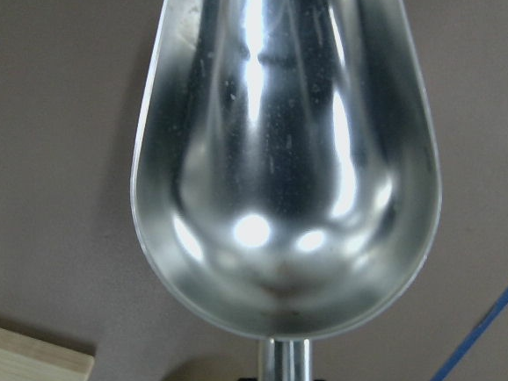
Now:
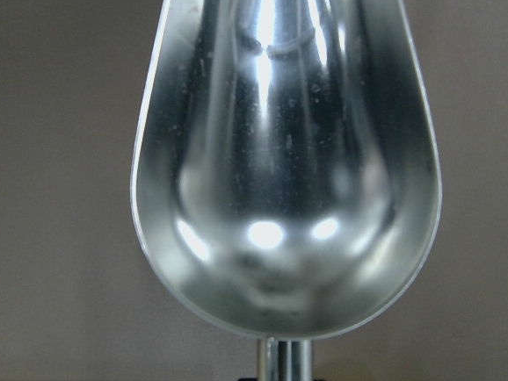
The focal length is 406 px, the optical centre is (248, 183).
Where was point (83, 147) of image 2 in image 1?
[60, 92]
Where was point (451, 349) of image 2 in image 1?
hidden
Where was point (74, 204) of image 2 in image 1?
[33, 139]
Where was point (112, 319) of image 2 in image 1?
[28, 254]
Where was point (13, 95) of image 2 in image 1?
[16, 28]
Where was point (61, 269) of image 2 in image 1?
out of view
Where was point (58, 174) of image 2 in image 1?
[29, 107]
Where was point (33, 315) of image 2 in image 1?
out of view
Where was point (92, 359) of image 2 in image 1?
out of view
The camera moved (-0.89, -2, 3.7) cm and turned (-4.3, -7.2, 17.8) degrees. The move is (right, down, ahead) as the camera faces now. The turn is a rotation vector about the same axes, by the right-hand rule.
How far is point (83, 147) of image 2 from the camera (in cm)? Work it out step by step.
Match in image 1: (60, 92)
Lens distortion: small
With the camera's turn undone = (60, 92) rotated by (4.3, 7.2, -17.8) degrees = (94, 118)
Shift in y = 118 - 147 = -29 px
Pixels from centre = 118 - 183 = -65 px
Depth = (focal length * move down - pixels from centre * move ahead) / shift = (406 * (-2) - (-65) * 3.7) / (-29) = (-812 - (-240.5)) / (-29) = -571.5 / (-29) = 19.7 cm
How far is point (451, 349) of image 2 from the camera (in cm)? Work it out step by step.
Match in image 1: hidden, so can't triangulate
Depth: about 27.7 cm
